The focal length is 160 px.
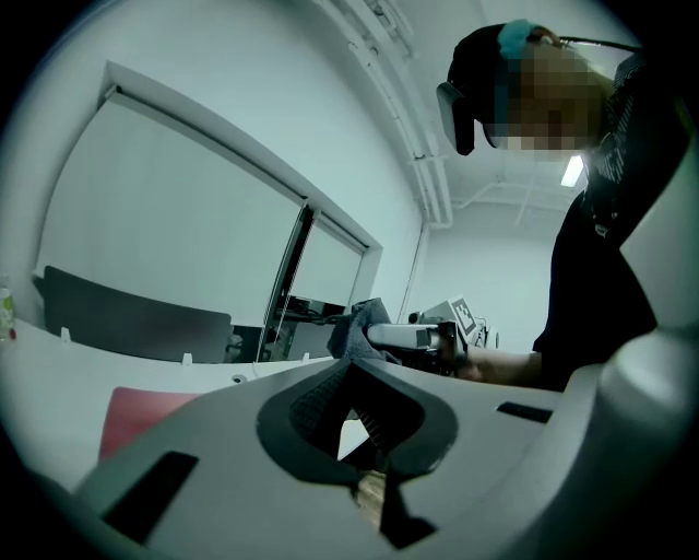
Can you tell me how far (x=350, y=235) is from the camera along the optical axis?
145.7 cm

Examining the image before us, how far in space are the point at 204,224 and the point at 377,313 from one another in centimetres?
88.1

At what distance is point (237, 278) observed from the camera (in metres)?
0.793

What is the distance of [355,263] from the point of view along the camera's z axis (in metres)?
1.627

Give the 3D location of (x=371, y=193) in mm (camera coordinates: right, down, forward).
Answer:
(200, -740, 1309)

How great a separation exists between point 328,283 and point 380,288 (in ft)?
1.971

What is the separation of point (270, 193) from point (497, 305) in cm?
283.8

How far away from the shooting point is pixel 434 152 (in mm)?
1269

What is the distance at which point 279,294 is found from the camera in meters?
1.035

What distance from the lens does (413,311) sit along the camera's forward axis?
2465 mm

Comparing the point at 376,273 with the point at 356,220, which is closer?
the point at 356,220

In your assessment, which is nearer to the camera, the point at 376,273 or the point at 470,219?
the point at 376,273

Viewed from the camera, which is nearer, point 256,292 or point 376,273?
point 256,292

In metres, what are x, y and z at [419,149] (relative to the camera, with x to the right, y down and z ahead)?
(0.698, -1.274, 1.293)

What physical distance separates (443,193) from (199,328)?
8.291 ft

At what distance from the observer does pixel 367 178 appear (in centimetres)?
123.2

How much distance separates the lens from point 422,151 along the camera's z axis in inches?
52.20
